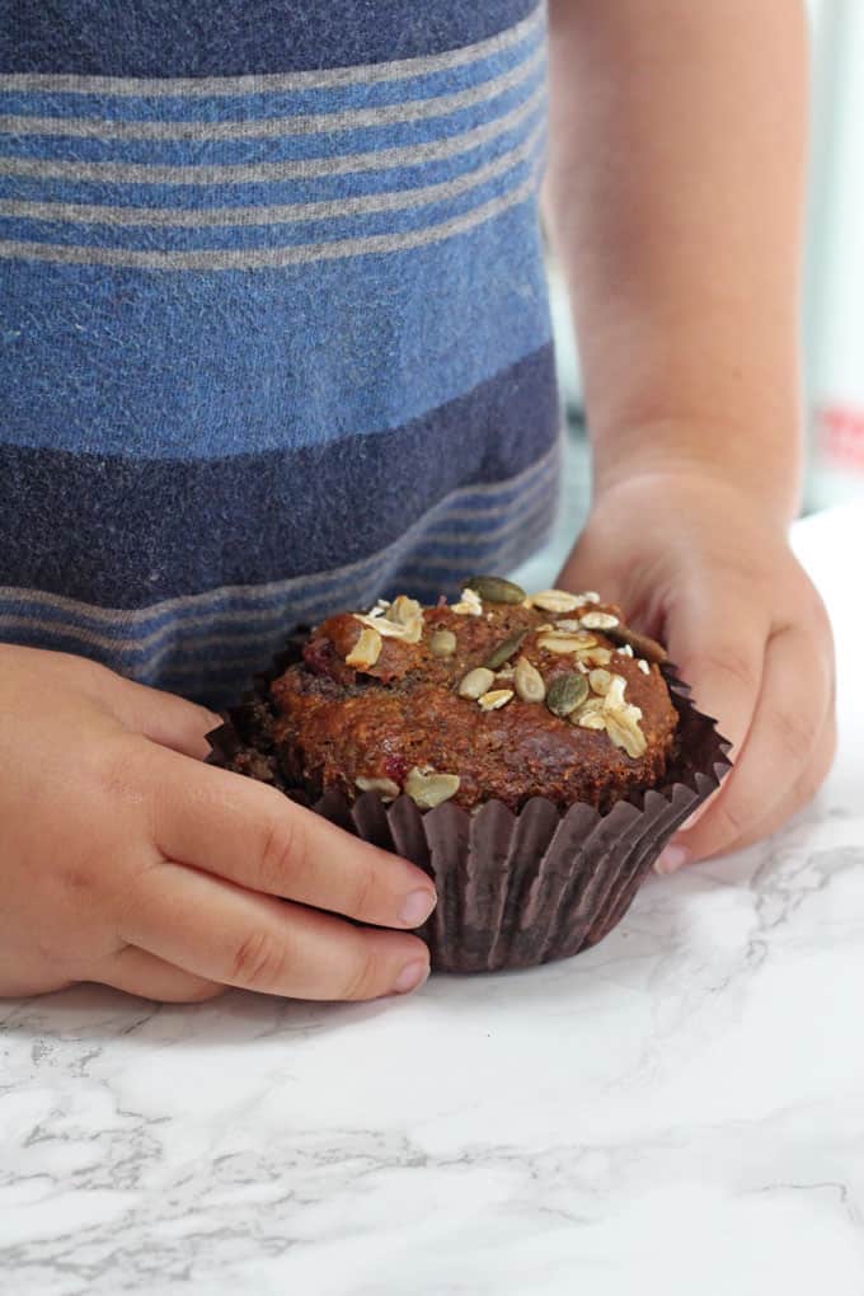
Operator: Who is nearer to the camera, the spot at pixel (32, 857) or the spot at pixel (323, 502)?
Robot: The spot at pixel (32, 857) is nearer.
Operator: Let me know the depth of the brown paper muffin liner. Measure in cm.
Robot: Roughly 33.6 cm from the viewpoint.
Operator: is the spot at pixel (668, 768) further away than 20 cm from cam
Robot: Yes
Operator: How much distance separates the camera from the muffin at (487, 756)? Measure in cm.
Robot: 33.5 cm from the camera.
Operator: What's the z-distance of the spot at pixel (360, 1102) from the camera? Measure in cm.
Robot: It's 31.5 cm away.
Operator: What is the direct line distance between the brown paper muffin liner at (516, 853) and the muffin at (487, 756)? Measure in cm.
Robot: Straight line: 1.5 cm.
